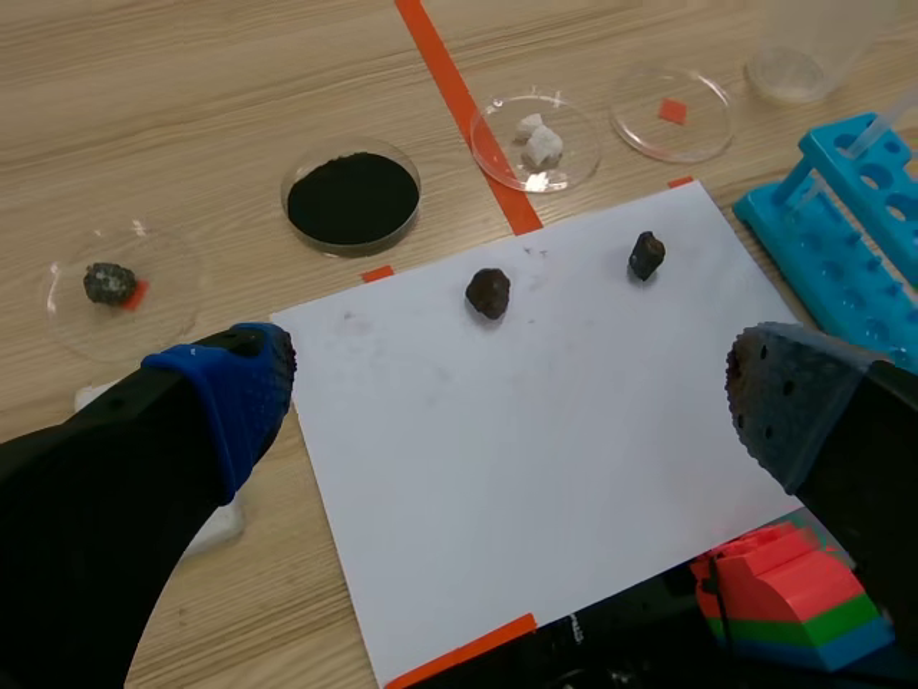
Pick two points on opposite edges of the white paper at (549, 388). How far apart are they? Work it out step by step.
Real span ≈ 21.2 cm
Edges: (501, 241), (615, 592)
Span in the image = √((615 − 501)² + (592 − 241)²) = 369 px
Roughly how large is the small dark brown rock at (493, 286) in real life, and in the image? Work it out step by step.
Real span ≈ 2.6 cm
Edges: (479, 311), (503, 271)
Span in the image = √((503 − 479)² + (311 − 271)²) = 47 px
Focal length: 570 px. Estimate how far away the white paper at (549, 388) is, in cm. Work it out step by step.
Depth = focal length × real span ÷ span in the image = 570 × 21.2 ÷ 369 = 32.7 cm
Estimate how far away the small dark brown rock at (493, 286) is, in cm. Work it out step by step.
Depth = focal length × real span ÷ span in the image = 570 × 2.6 ÷ 47 = 31.5 cm
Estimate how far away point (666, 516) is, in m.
0.29
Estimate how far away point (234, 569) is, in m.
0.27
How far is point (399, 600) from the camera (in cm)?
26.9
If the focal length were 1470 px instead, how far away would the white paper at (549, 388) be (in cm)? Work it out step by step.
Depth = focal length × real span ÷ span in the image = 1470 × 21.2 ÷ 369 = 84.5 cm
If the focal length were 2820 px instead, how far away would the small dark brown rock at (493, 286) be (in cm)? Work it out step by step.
Depth = focal length × real span ÷ span in the image = 2820 × 2.6 ÷ 47 = 156.0 cm
